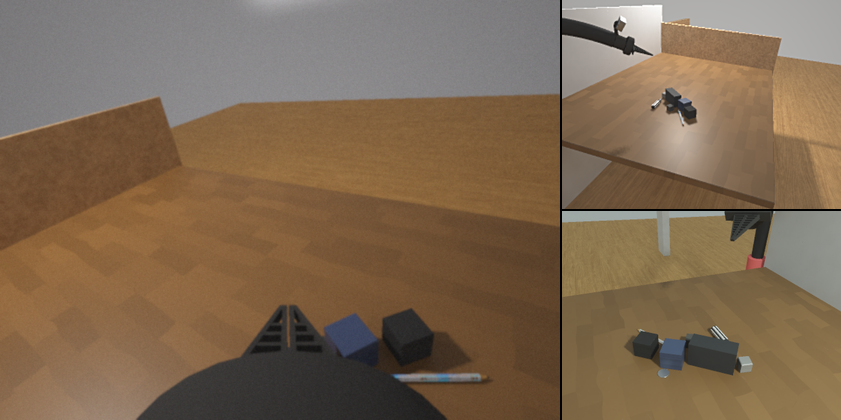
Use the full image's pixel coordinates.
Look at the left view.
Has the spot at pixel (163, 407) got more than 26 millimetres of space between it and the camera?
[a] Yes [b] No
a
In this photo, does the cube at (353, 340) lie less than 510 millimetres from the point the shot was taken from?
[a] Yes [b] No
a
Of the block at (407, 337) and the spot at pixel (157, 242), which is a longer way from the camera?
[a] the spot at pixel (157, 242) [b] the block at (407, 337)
a
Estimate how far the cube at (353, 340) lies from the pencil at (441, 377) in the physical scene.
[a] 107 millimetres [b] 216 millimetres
a
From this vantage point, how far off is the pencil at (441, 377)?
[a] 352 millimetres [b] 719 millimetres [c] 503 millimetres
a
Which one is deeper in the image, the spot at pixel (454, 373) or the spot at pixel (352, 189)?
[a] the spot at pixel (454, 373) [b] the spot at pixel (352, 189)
b
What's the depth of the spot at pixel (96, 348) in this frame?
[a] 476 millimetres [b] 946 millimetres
a
